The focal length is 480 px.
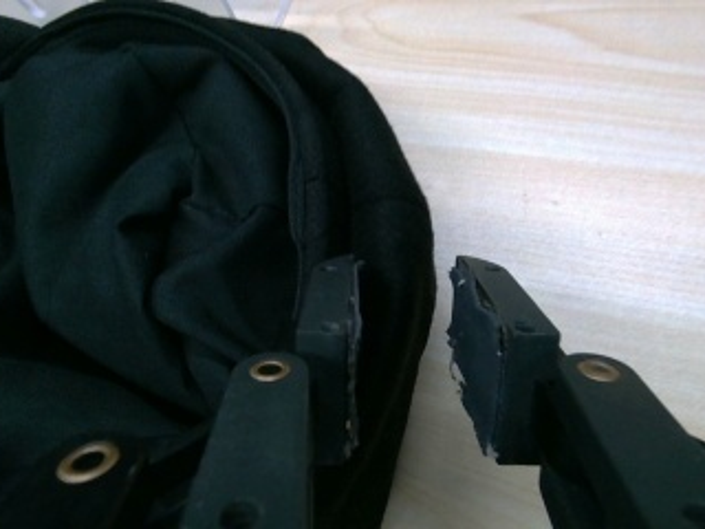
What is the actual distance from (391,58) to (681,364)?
0.162 metres

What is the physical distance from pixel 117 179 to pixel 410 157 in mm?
105

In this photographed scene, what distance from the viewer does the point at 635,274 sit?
0.503 ft

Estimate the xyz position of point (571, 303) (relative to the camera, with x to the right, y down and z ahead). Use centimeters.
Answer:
(7.2, 1.3, 15.5)

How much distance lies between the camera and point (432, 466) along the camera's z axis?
0.147 m

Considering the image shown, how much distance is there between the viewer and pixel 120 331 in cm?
10.8

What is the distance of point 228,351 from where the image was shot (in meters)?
0.099

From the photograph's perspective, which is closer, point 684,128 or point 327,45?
point 684,128

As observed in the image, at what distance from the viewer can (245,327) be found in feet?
0.333

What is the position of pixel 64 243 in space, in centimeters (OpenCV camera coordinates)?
(-7.7, -0.6, 12.9)

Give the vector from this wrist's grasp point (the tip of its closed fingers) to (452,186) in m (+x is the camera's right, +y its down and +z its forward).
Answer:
(0.027, -0.036, 0.069)

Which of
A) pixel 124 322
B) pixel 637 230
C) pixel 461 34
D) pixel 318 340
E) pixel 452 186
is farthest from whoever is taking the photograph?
pixel 461 34

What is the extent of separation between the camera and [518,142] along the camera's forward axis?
18.1 centimetres

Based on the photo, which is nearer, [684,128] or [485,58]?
[684,128]

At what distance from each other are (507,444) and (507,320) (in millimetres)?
20

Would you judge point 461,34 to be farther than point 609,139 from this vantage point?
Yes

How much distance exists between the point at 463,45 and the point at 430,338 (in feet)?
0.420

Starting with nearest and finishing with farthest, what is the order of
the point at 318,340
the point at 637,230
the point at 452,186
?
the point at 318,340
the point at 637,230
the point at 452,186

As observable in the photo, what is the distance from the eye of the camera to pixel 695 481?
4.9 cm

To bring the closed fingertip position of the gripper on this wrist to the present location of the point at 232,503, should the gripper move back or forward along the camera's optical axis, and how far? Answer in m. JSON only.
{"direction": "back", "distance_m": 0.064}

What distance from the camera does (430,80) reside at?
0.661ft

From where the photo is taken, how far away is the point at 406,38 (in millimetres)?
212

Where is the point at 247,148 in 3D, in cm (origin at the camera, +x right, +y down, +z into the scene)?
(-2.7, -2.9, 12.3)

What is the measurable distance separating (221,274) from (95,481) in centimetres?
5.3

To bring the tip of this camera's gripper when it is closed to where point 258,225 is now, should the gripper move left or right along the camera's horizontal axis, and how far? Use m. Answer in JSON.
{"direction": "left", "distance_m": 0.032}

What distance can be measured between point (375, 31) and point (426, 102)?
4.8 centimetres

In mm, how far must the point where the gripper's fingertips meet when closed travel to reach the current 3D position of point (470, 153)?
94
